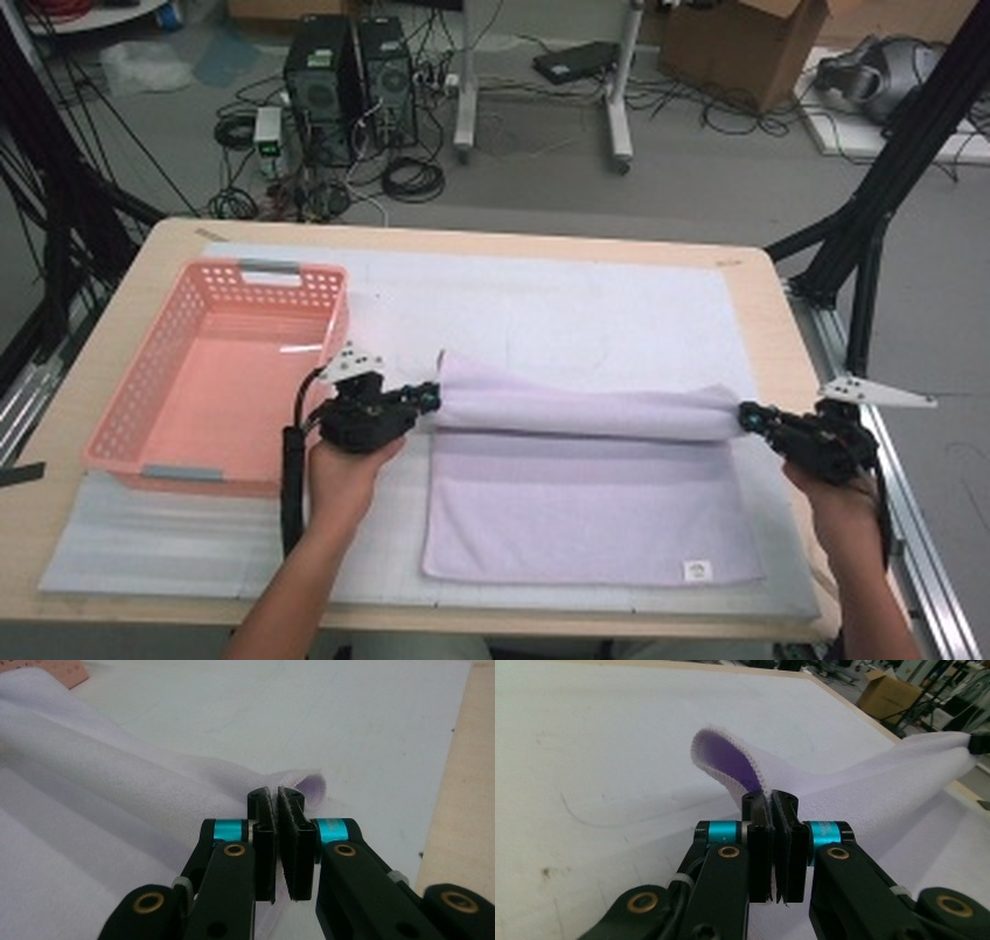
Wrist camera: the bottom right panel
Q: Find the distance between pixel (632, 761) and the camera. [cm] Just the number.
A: 20.6
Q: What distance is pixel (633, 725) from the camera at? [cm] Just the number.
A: 23.6
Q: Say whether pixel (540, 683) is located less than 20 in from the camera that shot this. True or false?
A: true
